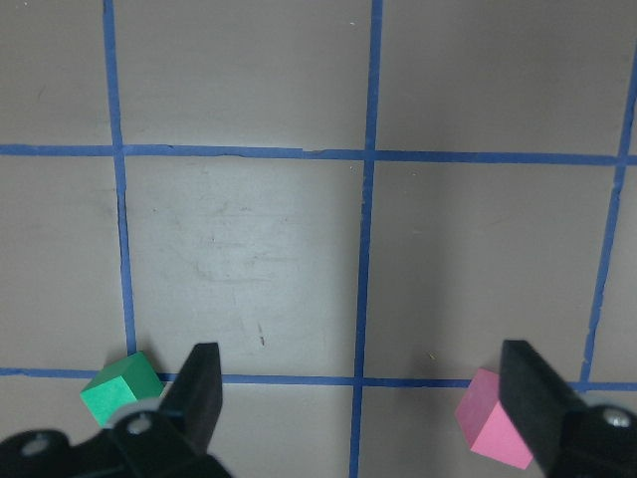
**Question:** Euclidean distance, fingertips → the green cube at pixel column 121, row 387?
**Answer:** 37.1 cm

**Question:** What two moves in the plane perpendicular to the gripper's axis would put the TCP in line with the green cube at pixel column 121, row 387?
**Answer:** Left by 21.4 cm, then down by 16.3 cm

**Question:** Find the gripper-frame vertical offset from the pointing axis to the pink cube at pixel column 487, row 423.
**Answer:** Down by 19.1 cm

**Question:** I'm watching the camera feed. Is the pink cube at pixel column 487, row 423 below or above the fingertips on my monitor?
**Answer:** Below

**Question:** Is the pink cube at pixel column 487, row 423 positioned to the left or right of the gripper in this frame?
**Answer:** Right

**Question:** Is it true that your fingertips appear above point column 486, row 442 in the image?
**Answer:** Yes

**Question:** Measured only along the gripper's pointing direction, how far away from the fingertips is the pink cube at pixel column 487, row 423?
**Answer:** 24.8 cm

